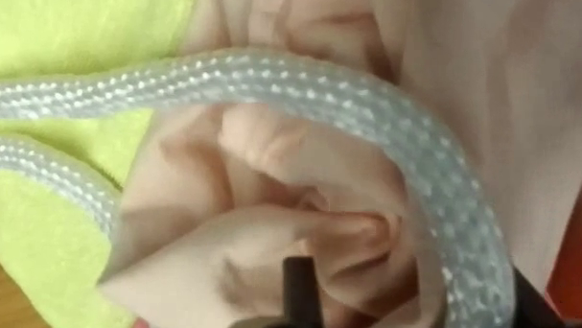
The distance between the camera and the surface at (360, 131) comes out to 152 millimetres.
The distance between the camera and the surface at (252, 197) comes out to 200 millimetres.
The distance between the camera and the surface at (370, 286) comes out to 174 millimetres.
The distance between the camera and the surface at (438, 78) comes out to 155 millimetres.
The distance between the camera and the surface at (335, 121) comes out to 156 millimetres.
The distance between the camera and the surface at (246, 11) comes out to 187 millimetres.
